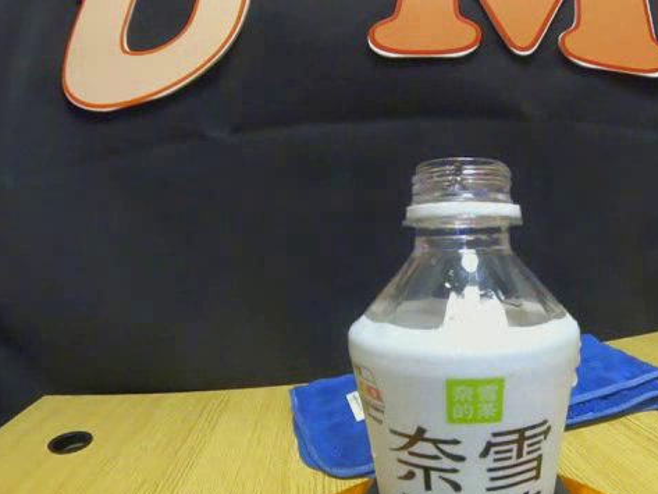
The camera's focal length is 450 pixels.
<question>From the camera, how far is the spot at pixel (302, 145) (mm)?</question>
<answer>roughly 481 mm</answer>
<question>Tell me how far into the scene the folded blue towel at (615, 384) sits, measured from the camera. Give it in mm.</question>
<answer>roughly 315 mm</answer>
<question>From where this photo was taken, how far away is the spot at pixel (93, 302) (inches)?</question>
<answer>roughly 20.3 in</answer>
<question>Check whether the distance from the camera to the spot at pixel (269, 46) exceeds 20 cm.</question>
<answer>yes</answer>
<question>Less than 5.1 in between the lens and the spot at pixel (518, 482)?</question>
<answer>yes</answer>
